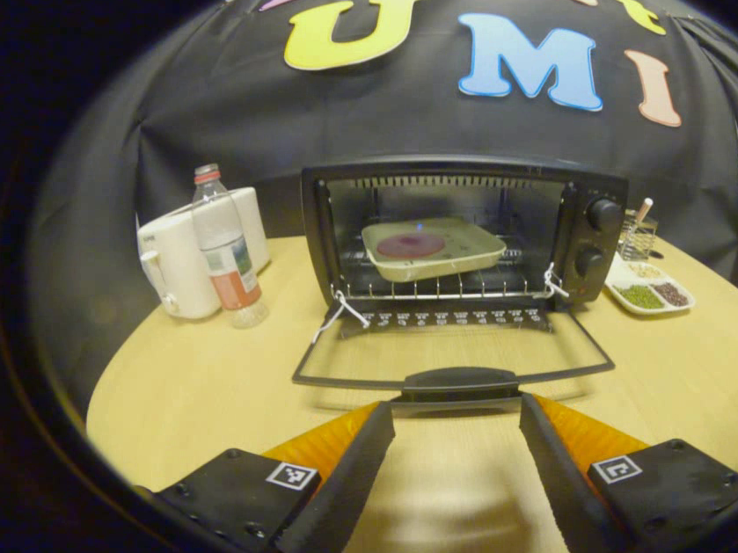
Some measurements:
**Straight-line distance, the surface at (x=288, y=191) to the surface at (x=572, y=243)? Use a full sentence.**
Between the surface at (x=288, y=191) and the surface at (x=572, y=243), the distance is 61.3 centimeters.

**Straight-line distance, the surface at (x=522, y=243) to the surface at (x=348, y=435)? Use a full sentence.**
Between the surface at (x=522, y=243) and the surface at (x=348, y=435), the distance is 36.4 centimeters.

**Straight-line distance, the surface at (x=354, y=424) to the surface at (x=246, y=134)? Use a full sentence.**
Between the surface at (x=354, y=424) and the surface at (x=246, y=134), the distance is 72.3 centimeters.

**For this photo, is the surface at (x=288, y=191) or the surface at (x=348, y=435) closer to the camera? Use a full sentence.**
Of the surface at (x=288, y=191) and the surface at (x=348, y=435), the shallower in depth is the surface at (x=348, y=435).

**I'd like to know how much farther the surface at (x=246, y=134) is than the surface at (x=572, y=243) from where the camera is. Use a full sentence.**
The surface at (x=246, y=134) is more remote from the camera than the surface at (x=572, y=243) by 31.7 centimeters.

**Okay, the surface at (x=354, y=424) versus the surface at (x=522, y=243): which one's closer to the camera? Use a full sentence.**
Between the surface at (x=522, y=243) and the surface at (x=354, y=424), the nearer to the camera turns out to be the surface at (x=354, y=424).

